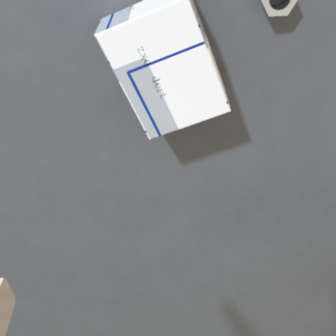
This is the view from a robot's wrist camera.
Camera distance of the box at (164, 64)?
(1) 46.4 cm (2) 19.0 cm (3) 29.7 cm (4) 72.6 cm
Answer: (2)
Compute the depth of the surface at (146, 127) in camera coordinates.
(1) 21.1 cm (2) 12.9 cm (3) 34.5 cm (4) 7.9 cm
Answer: (1)
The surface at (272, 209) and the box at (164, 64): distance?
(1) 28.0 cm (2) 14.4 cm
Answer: (2)
